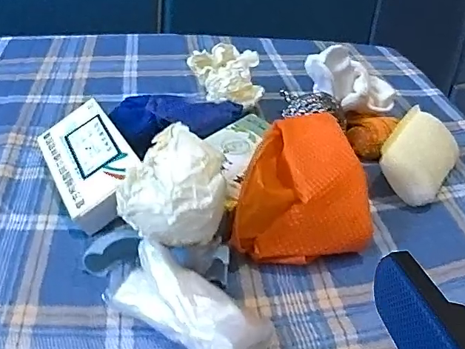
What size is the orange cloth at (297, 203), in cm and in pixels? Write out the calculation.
True size ≈ 8.1 cm
Opposite edges: (285, 118), (306, 263)
Apparent size = √((306 - 285)² + (263 - 118)²) = 147 px
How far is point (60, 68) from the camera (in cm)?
44.1
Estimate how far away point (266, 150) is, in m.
0.241
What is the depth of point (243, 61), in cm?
36.7
